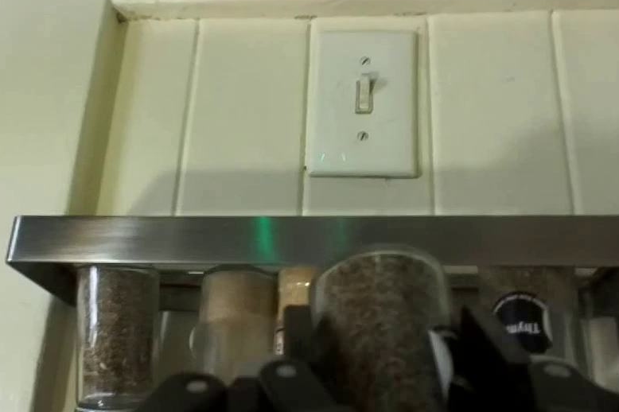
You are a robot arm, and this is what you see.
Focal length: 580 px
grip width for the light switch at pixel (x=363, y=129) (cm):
7.1
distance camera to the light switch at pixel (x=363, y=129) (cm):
38.8
